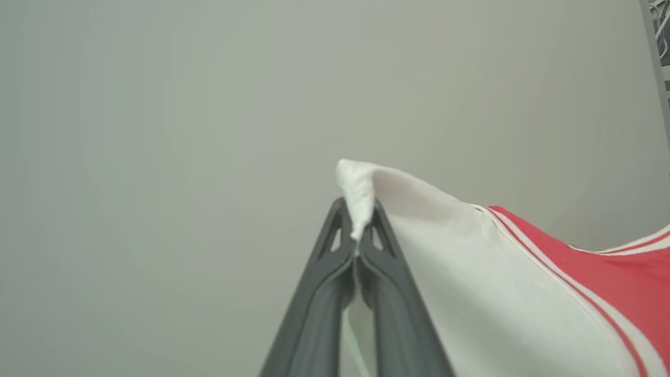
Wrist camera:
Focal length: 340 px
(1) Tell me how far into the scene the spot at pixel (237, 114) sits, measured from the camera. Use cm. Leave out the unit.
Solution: 43.2
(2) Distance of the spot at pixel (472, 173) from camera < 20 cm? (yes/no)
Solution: No.
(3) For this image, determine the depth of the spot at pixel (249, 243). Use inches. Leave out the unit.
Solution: 17.9
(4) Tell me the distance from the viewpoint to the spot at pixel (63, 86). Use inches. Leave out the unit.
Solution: 14.9
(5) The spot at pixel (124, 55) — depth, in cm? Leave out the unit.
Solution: 39.1
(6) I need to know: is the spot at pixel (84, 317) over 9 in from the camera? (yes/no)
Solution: Yes.
